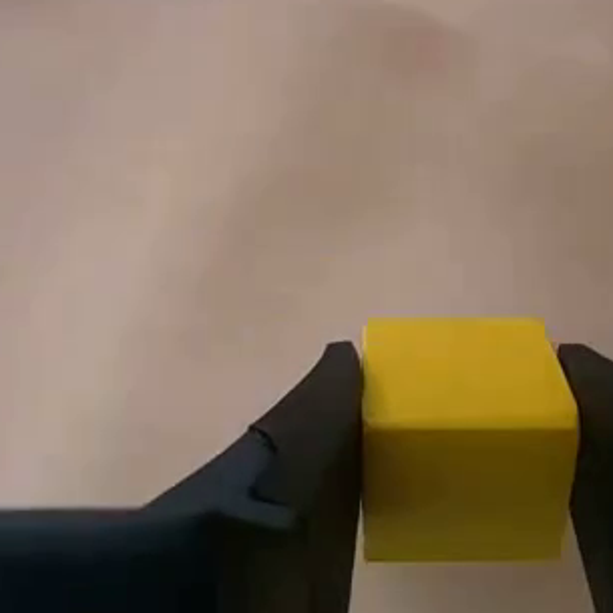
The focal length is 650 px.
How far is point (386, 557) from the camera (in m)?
0.093
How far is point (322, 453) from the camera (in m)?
0.069
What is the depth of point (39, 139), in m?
0.191
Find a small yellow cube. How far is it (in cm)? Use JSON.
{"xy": [467, 437], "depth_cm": 8.4}
